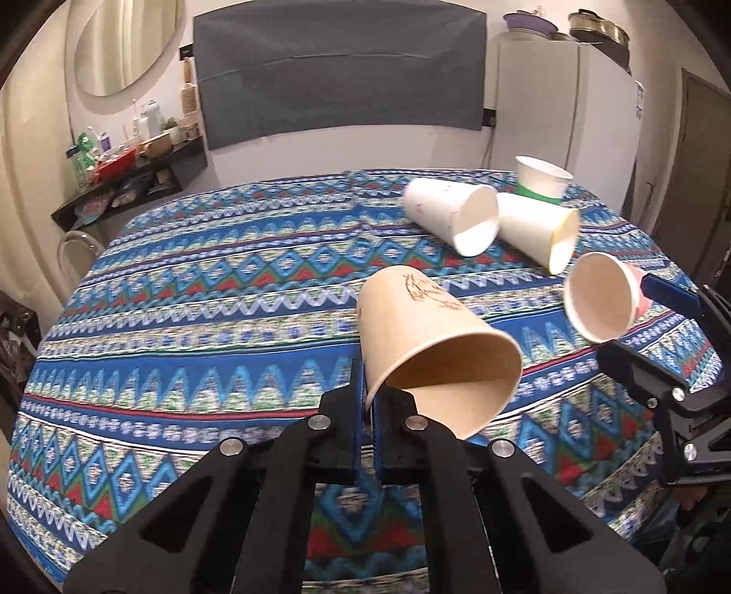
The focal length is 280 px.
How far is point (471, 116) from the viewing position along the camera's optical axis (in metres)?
0.974

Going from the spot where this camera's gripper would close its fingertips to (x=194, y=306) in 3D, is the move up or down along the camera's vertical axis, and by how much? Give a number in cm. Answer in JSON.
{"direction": "up", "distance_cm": 2.7}

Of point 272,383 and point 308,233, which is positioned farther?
point 308,233

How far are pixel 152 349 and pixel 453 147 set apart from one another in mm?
1266

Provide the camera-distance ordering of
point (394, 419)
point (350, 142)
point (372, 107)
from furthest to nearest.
point (350, 142) → point (372, 107) → point (394, 419)

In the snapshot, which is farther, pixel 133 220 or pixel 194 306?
pixel 133 220

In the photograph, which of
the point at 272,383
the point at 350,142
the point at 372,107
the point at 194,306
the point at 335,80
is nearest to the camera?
the point at 272,383

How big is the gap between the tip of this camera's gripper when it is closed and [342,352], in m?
0.055

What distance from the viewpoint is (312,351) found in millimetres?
185

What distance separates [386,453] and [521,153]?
4.021ft

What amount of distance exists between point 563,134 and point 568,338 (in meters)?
0.920

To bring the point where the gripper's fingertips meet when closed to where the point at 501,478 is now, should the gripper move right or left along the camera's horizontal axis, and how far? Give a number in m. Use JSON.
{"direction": "right", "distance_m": 0.034}

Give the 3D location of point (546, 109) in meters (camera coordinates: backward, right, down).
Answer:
(-0.686, 0.661, -0.684)

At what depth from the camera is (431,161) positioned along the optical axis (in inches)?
43.30

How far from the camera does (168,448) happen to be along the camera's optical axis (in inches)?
4.84

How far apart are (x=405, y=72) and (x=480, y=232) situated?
95.8cm

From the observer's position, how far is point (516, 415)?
0.143 metres

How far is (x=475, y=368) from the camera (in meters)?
0.133

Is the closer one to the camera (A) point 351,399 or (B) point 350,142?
(A) point 351,399

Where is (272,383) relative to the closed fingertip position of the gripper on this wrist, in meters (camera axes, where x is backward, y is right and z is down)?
(-0.035, -0.058, 0.019)

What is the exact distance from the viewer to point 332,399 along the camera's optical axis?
9.3 centimetres

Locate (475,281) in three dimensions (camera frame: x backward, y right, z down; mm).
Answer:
(-239, 100, -15)

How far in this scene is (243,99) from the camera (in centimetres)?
77.6

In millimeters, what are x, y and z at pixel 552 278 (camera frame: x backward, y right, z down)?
(-242, 193, -19)

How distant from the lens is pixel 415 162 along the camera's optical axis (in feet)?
3.581

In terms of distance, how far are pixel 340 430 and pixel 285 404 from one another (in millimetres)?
90

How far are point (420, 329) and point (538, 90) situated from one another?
1.158m
